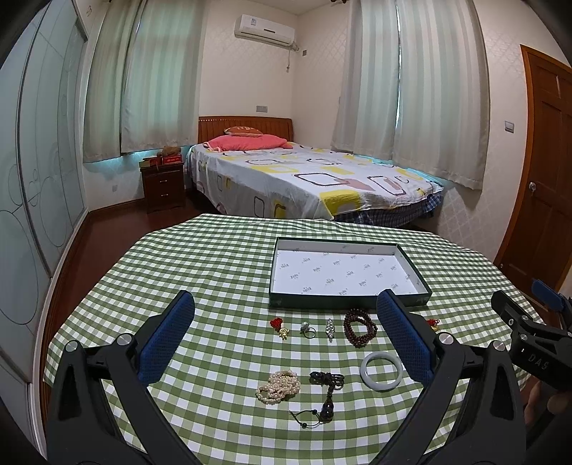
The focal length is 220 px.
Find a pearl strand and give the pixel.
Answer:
[279, 386]

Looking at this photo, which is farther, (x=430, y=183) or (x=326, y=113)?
(x=326, y=113)

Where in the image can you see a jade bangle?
[381, 370]

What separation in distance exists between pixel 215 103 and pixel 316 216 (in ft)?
7.54

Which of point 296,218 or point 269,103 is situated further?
point 269,103

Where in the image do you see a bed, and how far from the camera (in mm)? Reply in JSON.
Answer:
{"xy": [304, 179], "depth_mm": 981}

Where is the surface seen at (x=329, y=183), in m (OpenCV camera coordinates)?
(0.191, -0.210, 0.958)

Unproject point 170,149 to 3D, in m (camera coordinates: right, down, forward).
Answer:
(-1.198, -0.841, 1.943)

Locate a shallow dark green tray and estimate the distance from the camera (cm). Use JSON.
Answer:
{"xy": [282, 304], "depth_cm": 37.4}

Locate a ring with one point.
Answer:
(307, 329)

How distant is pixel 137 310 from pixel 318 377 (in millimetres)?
336

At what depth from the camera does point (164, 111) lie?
1.86 meters

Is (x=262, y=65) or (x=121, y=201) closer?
(x=121, y=201)

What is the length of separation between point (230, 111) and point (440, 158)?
2.38 metres

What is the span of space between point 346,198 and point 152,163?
190.3 cm

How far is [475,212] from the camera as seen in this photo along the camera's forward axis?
131.7cm

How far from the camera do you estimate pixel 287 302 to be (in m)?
0.37

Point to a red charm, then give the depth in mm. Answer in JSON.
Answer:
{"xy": [277, 326], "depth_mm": 333}

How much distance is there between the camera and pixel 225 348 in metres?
0.29

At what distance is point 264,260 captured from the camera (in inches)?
20.40

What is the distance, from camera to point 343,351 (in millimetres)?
296

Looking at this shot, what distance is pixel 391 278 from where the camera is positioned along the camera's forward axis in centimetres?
46.8

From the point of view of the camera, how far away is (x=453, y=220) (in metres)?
1.50
